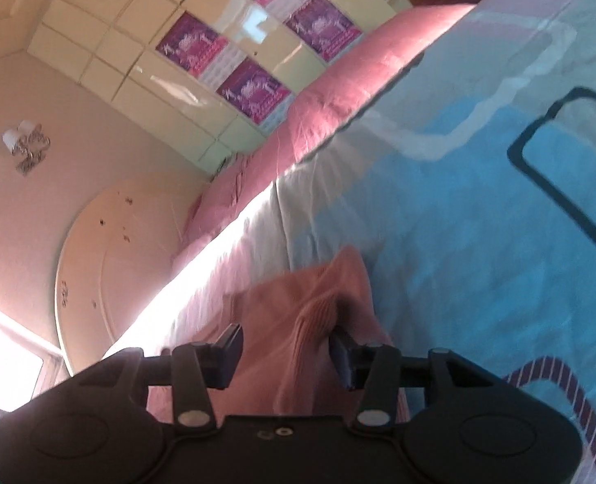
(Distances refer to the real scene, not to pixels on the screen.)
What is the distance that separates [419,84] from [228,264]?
336 millimetres

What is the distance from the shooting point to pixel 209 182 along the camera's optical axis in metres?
2.425

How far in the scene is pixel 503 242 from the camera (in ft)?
0.473

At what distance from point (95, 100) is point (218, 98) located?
1072 mm

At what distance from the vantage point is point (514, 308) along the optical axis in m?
0.122

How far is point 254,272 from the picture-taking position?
339 millimetres

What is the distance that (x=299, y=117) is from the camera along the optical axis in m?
1.430

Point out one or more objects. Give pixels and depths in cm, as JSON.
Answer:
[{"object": "bedspread", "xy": [476, 211], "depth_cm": 16.8}, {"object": "ribbed ridge", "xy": [317, 313], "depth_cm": 13.8}, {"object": "rounded headboard", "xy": [100, 252], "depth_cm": 124.7}]

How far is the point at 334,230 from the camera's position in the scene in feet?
0.887

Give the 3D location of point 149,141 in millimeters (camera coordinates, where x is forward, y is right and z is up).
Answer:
(2166, -1200, 838)

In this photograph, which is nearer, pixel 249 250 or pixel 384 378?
pixel 384 378

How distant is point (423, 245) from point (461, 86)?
0.588 ft

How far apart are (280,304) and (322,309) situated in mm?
122

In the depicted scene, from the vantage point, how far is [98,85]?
1.884 metres

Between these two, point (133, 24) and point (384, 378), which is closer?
point (384, 378)

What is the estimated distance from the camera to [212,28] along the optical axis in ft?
5.952

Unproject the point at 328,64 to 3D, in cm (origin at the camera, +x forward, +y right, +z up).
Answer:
(209.6, 25.0, 141.3)

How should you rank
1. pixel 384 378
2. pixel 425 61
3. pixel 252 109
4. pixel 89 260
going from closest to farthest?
1. pixel 384 378
2. pixel 425 61
3. pixel 89 260
4. pixel 252 109
